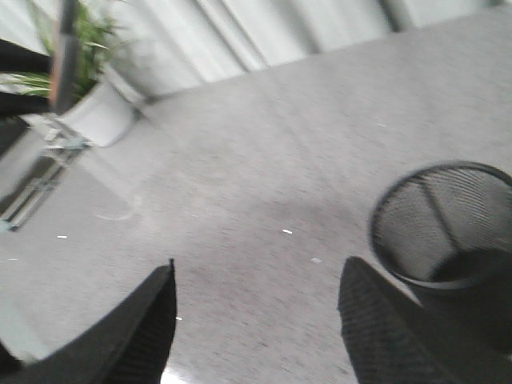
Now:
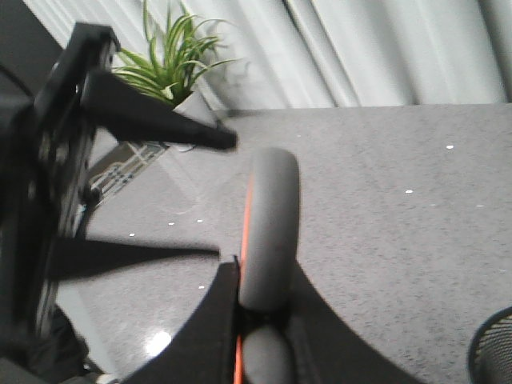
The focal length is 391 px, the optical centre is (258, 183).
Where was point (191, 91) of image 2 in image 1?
[100, 82]
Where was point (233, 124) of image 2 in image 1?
[152, 110]
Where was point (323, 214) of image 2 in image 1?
[246, 168]
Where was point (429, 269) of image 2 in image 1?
[343, 189]
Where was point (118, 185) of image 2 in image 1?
[40, 196]
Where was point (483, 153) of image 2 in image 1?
[379, 80]
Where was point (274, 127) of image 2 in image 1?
[191, 104]
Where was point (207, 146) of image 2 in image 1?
moved
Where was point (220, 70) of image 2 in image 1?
[126, 54]
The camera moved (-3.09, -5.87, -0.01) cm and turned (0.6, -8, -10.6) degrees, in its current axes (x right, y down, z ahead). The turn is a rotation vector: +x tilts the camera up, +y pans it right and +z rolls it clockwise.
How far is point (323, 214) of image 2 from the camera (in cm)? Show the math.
Same point in image 1: (246, 168)
Lens distortion: small
Corrected for the turn = (246, 168) rotated by (-0.6, 8, 10.6) degrees = (303, 175)
Disparity in y = 175 − 214 = -39 px
Pixels from centre = 175 − 183 = -8 px
Depth = (focal length × move down − pixels from centre × move ahead) ÷ disparity = (391 × (-5.87) − (-8) × (-0.01)) ÷ (-39) = (-2295.17 − 0.08) ÷ (-39) = -2295.25 ÷ (-39) = 58.9 cm
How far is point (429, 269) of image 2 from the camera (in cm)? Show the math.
Same point in image 1: (343, 189)
Lens distortion: small
Corrected for the turn = (343, 189) rotated by (-0.6, 8, 10.6) degrees = (399, 215)
Disparity in y = 215 − 269 = -54 px
Pixels from centre = 215 − 183 = 32 px
Depth = (focal length × move down − pixels from centre × move ahead) ÷ disparity = (391 × (-5.87) − 32 × (-0.01)) ÷ (-54) = (-2295.17 − (-0.32)) ÷ (-54) = -2294.85 ÷ (-54) = 42.5 cm
